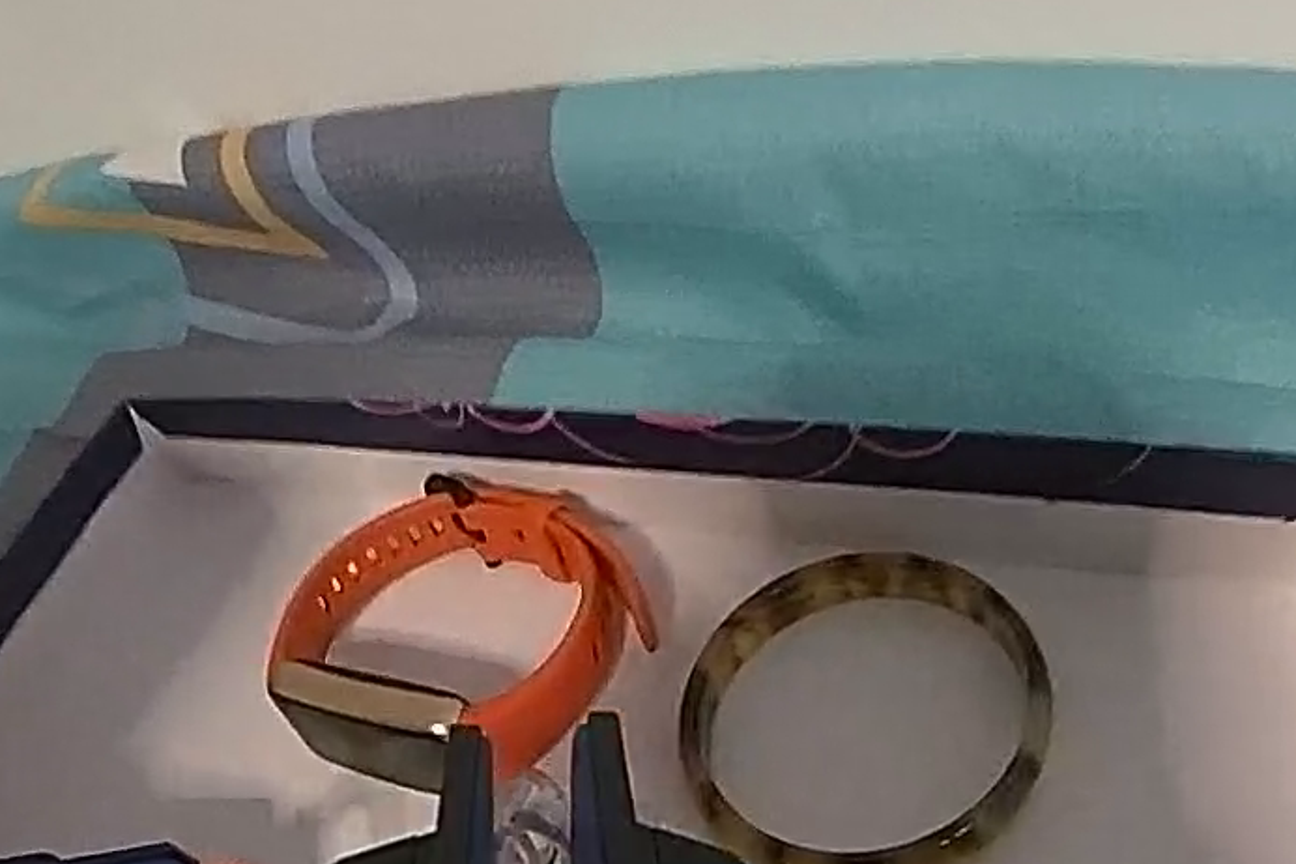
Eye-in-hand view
<question>Width of the orange watch @ 365,722 please. In millimetres, please.</question>
<answer>66 millimeters</answer>
<question>From where this photo was taken, how far away is the orange watch @ 365,722? In millimetres, please.</question>
<answer>191 millimeters</answer>
